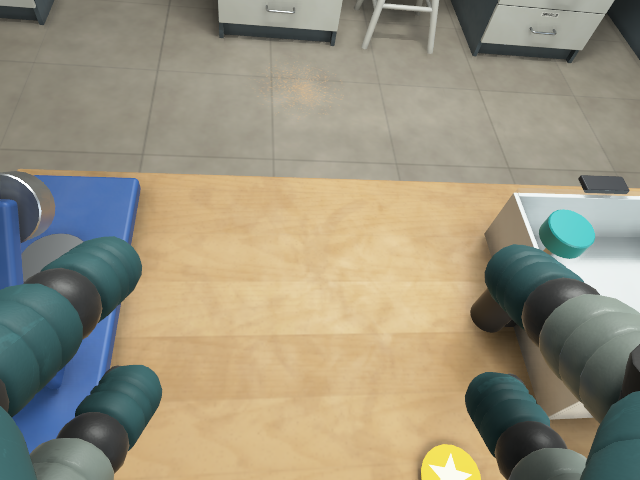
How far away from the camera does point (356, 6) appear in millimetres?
2321

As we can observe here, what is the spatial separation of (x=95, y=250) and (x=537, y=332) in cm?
9.5

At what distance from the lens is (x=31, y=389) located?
0.259 feet

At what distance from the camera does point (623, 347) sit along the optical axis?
76 millimetres

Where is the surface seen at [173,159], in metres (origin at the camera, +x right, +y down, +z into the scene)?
(-0.503, -0.277, 1.668)

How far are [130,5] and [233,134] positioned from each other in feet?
2.943

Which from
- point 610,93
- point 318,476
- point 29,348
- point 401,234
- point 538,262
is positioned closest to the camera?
point 29,348

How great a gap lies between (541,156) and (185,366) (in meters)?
1.797

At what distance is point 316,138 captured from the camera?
71.45 inches

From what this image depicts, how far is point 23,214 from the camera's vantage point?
1.339 feet

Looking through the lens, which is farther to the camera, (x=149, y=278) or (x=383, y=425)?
(x=149, y=278)

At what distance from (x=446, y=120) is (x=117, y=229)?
1.654m

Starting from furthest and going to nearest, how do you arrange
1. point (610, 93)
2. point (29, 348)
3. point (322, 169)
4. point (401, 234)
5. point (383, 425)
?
point (610, 93) → point (322, 169) → point (401, 234) → point (383, 425) → point (29, 348)

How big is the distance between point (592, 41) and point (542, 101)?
2.174 ft

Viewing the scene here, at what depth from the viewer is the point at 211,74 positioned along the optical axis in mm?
1940

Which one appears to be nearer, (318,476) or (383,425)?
(318,476)

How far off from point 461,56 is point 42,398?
2.232m

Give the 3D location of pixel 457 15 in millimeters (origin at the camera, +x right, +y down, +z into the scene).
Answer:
(685, -1118, 2418)

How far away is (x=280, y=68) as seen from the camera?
2.018m

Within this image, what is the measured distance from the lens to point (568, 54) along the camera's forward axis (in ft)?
7.579

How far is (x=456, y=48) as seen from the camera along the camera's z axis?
2.267m

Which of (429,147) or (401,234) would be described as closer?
(401,234)

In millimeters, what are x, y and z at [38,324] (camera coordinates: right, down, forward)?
(-48, 14, 82)
